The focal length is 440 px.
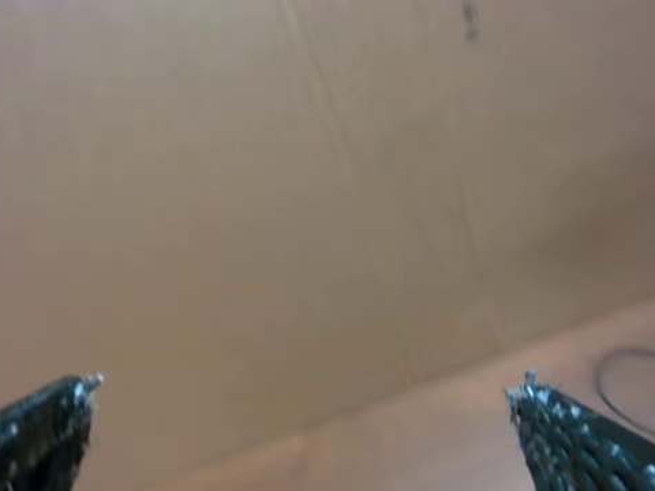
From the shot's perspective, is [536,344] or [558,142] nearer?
[558,142]

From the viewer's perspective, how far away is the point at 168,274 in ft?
1.985

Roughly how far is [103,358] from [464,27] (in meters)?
0.667

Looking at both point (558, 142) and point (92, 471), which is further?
point (92, 471)

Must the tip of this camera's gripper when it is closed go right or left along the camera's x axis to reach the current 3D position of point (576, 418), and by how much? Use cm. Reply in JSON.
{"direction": "right", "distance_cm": 4.8}

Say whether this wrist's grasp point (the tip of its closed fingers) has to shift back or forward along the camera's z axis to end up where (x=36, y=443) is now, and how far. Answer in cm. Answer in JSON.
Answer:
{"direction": "back", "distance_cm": 2.0}

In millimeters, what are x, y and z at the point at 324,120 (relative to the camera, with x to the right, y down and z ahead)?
(-5, -150, 532)

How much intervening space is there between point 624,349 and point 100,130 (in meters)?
0.803

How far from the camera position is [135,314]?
0.629 m

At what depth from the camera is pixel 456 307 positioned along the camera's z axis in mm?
712

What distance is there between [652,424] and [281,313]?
0.524m

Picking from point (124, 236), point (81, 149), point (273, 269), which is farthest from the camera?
point (273, 269)

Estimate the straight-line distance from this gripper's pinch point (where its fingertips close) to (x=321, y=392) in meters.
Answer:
0.701

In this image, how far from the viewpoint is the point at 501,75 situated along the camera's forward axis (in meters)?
0.537

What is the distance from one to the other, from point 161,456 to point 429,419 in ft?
1.570

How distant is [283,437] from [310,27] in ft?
2.145

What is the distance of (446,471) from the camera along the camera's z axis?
25.27 inches

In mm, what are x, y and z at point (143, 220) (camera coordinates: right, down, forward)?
(-236, -32, 560)

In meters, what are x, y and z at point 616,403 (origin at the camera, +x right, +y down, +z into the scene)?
(0.409, 0.223, 0.639)

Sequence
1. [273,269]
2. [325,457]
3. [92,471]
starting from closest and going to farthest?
[273,269], [325,457], [92,471]

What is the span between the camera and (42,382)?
2.188 feet

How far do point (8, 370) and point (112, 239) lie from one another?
293 millimetres

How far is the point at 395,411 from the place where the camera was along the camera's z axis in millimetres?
751

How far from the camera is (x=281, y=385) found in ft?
2.429

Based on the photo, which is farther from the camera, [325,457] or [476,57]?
[325,457]

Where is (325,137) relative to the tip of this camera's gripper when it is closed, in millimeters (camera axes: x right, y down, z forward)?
(2, -166, 447)

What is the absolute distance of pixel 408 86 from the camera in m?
0.527
